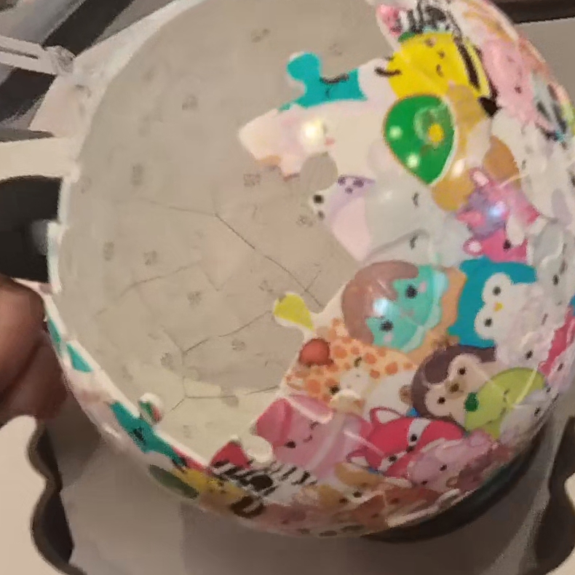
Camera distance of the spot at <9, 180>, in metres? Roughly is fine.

Roughly 0.21 metres.

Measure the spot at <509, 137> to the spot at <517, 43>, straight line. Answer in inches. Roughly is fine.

Straight line: 1 inch.

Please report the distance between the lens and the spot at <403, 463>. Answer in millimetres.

About 101 millimetres.

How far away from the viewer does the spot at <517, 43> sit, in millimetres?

Depth: 123 millimetres.

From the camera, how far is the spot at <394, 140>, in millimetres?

102 millimetres, roughly.

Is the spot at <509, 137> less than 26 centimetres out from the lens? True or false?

True.

